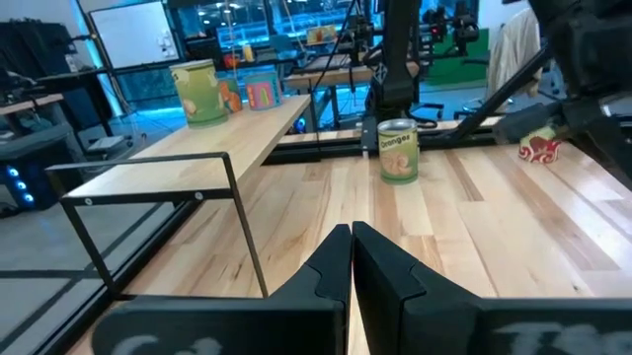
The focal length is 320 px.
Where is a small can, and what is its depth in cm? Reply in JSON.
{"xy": [396, 129], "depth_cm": 53.6}
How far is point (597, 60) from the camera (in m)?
0.24
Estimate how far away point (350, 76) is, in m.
1.90
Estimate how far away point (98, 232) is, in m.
2.24
